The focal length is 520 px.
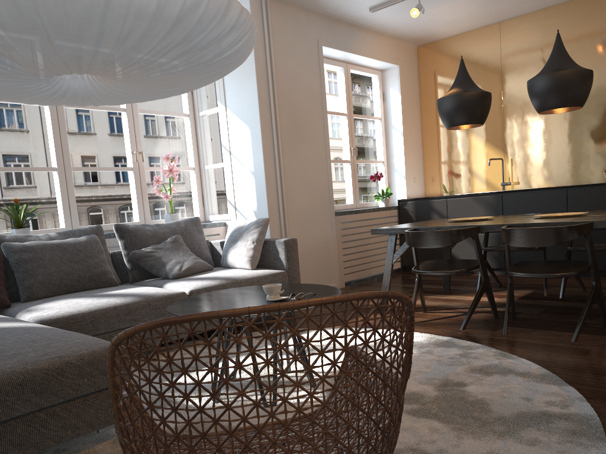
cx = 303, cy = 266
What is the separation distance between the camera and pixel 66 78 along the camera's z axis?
2159 mm

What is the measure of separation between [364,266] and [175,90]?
385 cm

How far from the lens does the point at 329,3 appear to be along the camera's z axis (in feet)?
16.3

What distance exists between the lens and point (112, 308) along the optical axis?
310 cm

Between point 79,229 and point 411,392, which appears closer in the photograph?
point 411,392

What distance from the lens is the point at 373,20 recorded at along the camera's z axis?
5.55 metres

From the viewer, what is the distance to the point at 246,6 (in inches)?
182

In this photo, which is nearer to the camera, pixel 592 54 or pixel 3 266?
pixel 3 266

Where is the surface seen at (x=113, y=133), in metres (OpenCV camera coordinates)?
(-18.23, -12.74, 50.30)

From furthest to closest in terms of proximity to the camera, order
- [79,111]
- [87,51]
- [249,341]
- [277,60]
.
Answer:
[79,111] → [277,60] → [249,341] → [87,51]

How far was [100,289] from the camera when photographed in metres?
3.59

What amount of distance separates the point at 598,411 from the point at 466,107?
2.54m

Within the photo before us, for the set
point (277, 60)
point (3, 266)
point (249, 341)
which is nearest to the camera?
point (249, 341)

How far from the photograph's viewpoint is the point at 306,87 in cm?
514

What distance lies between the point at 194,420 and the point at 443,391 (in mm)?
1123

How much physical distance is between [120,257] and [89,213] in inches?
1966

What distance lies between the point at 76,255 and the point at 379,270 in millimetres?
3472

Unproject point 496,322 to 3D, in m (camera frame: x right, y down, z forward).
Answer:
(1.33, 0.39, 3.60)

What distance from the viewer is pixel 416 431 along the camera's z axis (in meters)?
2.01

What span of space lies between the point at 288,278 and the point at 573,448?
2678mm

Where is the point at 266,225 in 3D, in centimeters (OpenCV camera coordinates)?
(-30, -33, 425)

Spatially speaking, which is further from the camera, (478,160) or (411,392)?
(478,160)

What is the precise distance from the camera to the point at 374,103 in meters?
27.6
